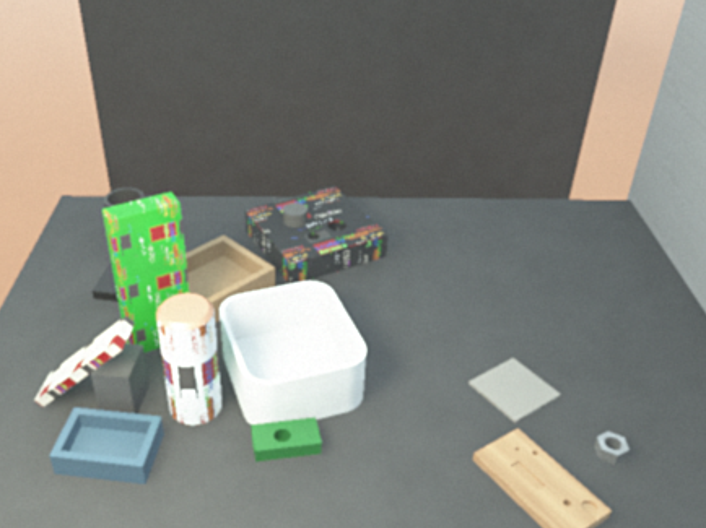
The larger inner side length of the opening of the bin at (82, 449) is 3 in.
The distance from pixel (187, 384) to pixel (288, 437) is 4 in.
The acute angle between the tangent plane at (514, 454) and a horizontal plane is 1°.
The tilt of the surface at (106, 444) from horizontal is 0°.
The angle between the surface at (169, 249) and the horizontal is 90°.
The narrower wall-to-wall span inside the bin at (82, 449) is 2 in.
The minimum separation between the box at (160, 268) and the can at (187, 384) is 3 in.
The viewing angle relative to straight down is 54°.
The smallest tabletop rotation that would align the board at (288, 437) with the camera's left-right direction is 12°.
